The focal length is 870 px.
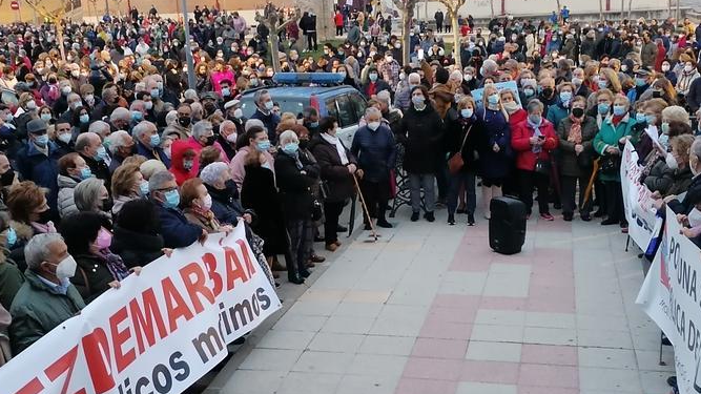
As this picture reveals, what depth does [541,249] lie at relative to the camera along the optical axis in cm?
1135

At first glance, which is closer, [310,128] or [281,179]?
[281,179]

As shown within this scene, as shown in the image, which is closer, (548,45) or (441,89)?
(441,89)

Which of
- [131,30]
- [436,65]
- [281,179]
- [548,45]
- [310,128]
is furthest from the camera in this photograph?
[131,30]

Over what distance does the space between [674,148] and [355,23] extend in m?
35.8

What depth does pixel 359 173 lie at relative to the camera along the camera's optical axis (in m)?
12.1

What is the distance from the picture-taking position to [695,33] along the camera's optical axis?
108ft

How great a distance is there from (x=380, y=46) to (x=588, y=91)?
18.6 m

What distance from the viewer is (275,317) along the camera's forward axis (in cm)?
910

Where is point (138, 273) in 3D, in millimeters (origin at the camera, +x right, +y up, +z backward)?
(-1578, -571, -6446)

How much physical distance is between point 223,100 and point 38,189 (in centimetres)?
1161

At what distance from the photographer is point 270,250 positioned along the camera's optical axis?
32.6ft

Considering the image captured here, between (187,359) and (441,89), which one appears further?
(441,89)

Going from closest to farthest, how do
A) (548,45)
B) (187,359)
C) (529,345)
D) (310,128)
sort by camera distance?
(187,359)
(529,345)
(310,128)
(548,45)

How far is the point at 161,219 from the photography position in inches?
290

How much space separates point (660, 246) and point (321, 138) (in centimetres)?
500

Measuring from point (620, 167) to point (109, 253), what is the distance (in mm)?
7480

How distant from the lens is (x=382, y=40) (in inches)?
1485

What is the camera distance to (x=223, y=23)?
42.0m

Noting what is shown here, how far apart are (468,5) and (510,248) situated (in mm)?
56183

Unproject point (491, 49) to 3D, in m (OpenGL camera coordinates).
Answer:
(4.95, 5.16, -31.00)

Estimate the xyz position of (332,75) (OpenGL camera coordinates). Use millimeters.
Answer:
(-345, 2329, -16846)

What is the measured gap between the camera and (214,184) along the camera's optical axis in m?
8.83
